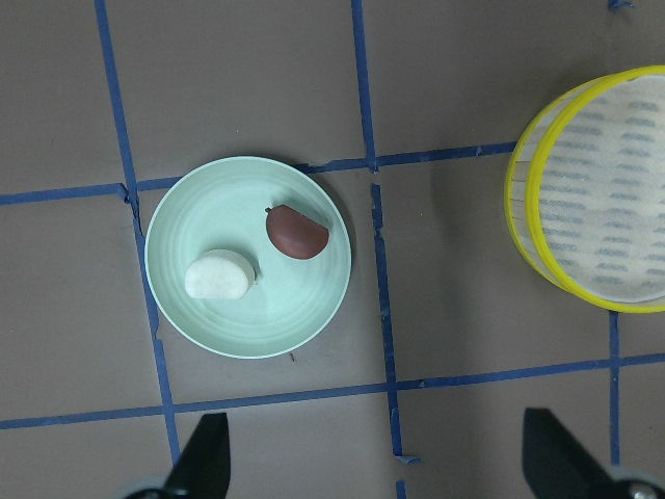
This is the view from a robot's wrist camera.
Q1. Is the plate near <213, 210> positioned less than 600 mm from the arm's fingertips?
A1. yes

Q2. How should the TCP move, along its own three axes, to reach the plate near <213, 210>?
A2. 137 mm to the left, 61 mm up, 331 mm forward

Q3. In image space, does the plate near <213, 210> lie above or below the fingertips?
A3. above

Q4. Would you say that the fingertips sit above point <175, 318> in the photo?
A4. no

